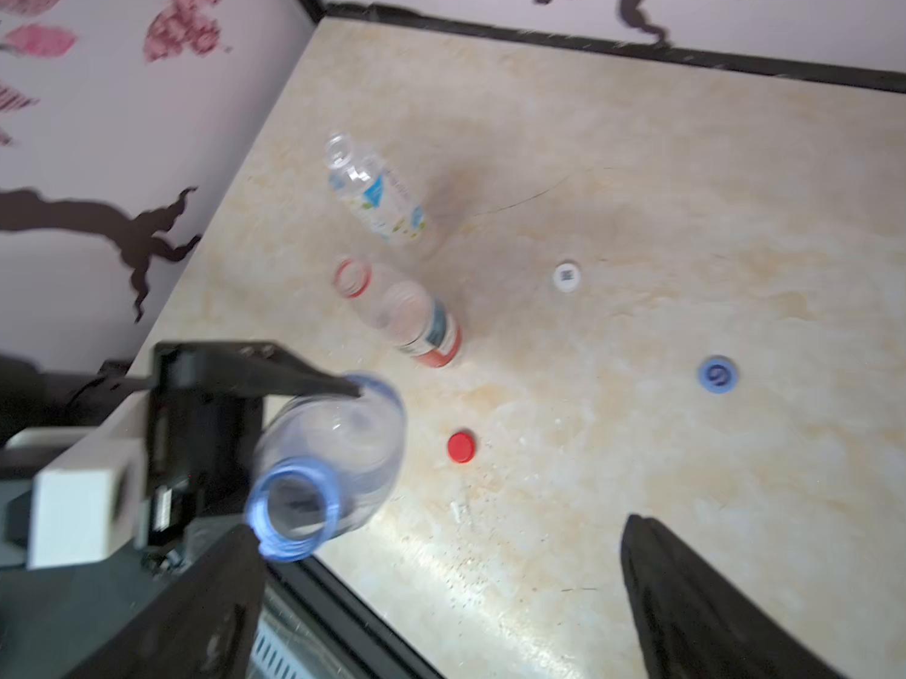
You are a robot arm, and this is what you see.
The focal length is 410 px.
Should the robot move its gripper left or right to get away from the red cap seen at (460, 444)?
left
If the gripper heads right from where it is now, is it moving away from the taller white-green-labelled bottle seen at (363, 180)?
yes
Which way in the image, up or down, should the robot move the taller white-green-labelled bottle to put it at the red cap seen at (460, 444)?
down
